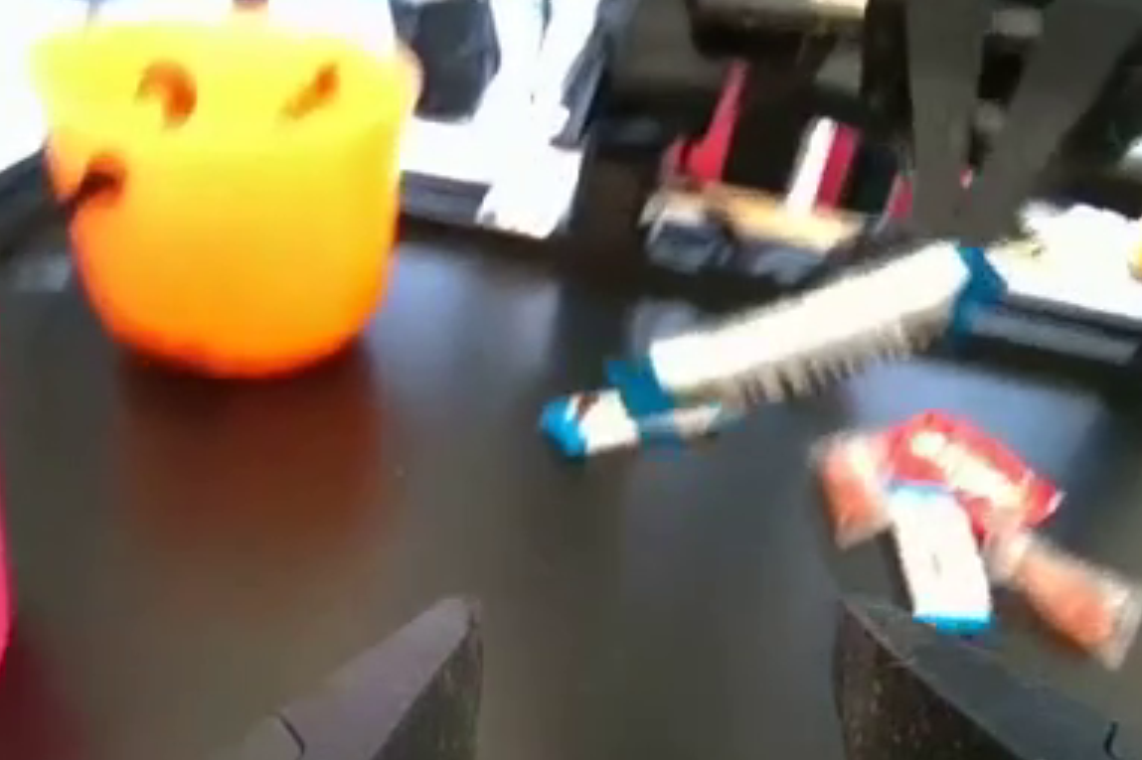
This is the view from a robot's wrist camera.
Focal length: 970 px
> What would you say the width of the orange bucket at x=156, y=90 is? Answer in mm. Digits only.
147
